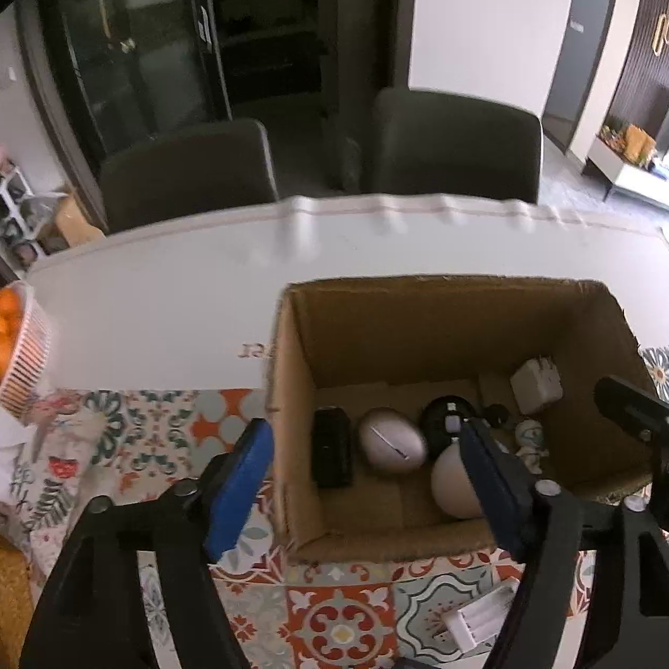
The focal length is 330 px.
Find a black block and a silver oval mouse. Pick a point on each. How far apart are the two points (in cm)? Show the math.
Black block: pixel (333, 452), depth ~ 25.1 cm
Silver oval mouse: pixel (389, 449), depth ~ 24.7 cm
Offset in the image plane ~ 4.5 cm
Depth offset = 25.1 - 24.7 = 0.4 cm
Total distance = sqrt(offset in the image plane**2 + depth offset**2) = sqrt(4.5**2 + 0.4**2) = 4.5 cm
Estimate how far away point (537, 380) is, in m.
0.261
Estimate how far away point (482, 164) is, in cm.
57.5
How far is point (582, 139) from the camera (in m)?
1.866
